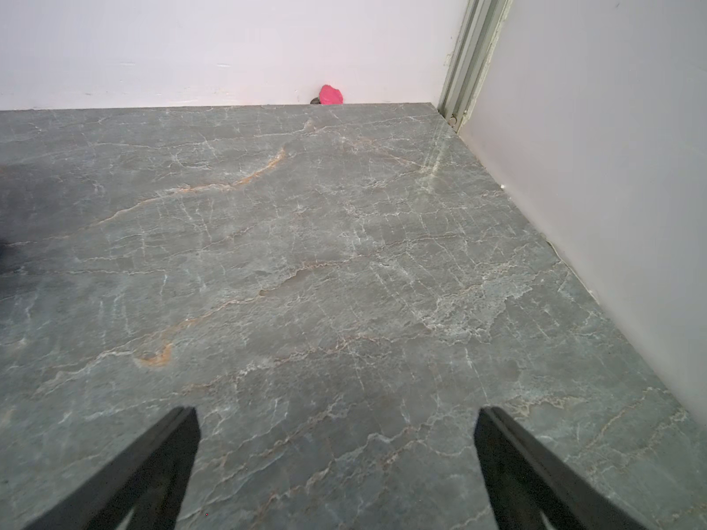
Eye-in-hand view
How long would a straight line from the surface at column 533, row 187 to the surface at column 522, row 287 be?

about 15.7cm

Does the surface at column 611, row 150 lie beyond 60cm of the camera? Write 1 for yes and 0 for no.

0

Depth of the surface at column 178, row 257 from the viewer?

about 21.2cm

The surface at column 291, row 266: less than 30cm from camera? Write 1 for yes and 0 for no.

1

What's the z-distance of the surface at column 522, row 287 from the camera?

about 23.8cm

